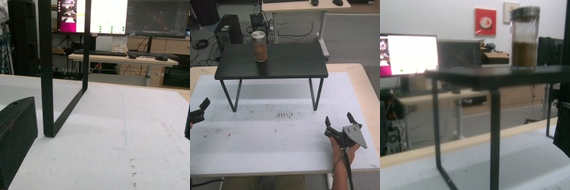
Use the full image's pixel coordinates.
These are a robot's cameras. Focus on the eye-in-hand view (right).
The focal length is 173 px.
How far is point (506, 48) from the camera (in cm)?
349.2
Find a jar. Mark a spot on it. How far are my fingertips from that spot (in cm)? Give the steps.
Where the fingertips would meet: pixel (467, 107), depth ≈ 11.4 cm
Jar: pixel (524, 37), depth ≈ 29.3 cm
Ahead = object depth - fingertip depth = 29.3 - 11.4 = 17.9 cm
Right of the fingertips ≈ 11.2 cm
Down from the fingertips ≈ -10.7 cm
Straight-line distance = sqrt(ahead^2 + right^2 + down^2) = sqrt(17.9^2 + 11.2^2 + (-10.7)^2) = 23.7 cm
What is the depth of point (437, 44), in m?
1.588
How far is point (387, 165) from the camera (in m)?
0.428
